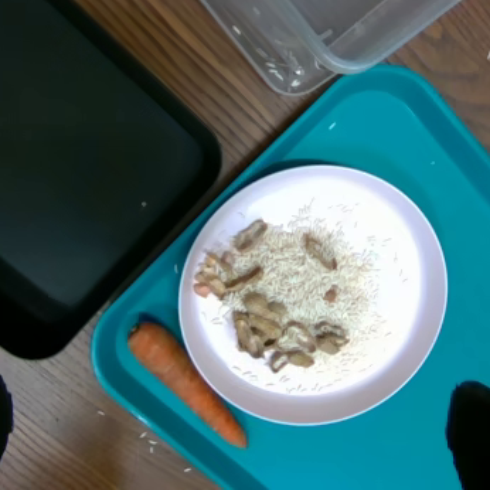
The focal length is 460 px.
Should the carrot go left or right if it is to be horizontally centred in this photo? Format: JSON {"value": "right"}
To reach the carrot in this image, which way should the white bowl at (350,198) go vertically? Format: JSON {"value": "down"}
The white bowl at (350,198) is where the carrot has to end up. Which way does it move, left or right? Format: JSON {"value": "right"}
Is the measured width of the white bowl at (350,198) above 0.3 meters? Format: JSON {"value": false}
